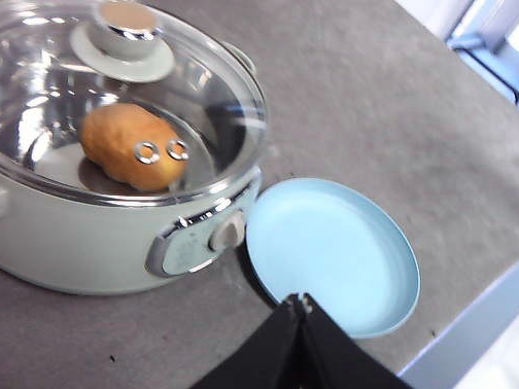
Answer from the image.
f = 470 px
the orange-brown potato near (132, 147) length estimate (inches): 3.7
the orange-brown potato near (132, 147) grasp width (inches): 2.5
